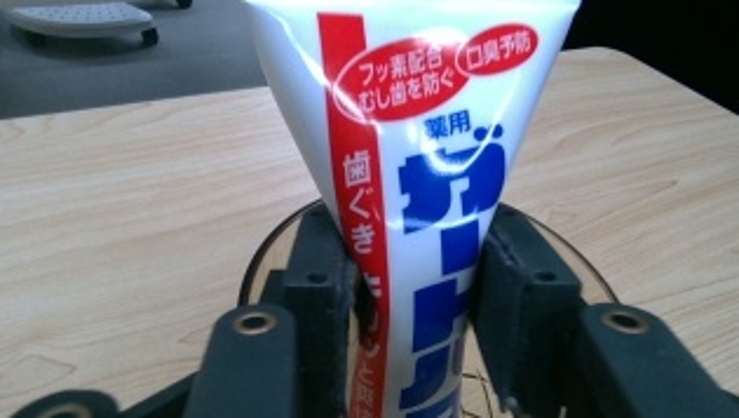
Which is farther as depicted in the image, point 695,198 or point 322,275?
point 695,198

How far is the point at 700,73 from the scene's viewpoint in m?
1.10

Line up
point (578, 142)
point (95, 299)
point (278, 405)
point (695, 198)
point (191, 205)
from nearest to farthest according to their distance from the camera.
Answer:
point (278, 405) < point (95, 299) < point (191, 205) < point (695, 198) < point (578, 142)

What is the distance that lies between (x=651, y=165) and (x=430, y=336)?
310mm

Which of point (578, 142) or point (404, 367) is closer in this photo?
point (404, 367)

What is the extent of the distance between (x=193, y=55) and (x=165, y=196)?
1654mm

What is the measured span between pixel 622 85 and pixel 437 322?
1.364 feet

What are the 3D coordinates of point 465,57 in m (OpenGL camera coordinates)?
(0.014, 0.022, -0.075)

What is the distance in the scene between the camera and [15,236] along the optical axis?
228 mm

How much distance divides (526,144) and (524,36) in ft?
0.91

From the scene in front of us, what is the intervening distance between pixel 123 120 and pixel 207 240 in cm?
12.1

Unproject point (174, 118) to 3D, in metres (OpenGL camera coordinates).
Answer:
(-0.122, 0.057, -0.316)

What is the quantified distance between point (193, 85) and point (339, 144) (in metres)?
1.65

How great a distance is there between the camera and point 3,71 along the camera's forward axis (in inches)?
59.94

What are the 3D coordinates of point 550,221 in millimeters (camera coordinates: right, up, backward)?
(99, -7, -282)

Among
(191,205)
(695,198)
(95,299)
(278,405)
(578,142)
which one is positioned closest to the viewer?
(278,405)

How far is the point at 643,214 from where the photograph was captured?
297mm

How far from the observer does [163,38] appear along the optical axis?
5.950 ft

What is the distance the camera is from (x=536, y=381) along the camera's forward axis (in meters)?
0.08

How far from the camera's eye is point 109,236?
0.23 m

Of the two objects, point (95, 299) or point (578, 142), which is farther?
point (578, 142)

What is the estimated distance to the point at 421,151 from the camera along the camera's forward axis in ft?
0.26

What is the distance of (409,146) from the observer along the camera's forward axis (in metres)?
0.08
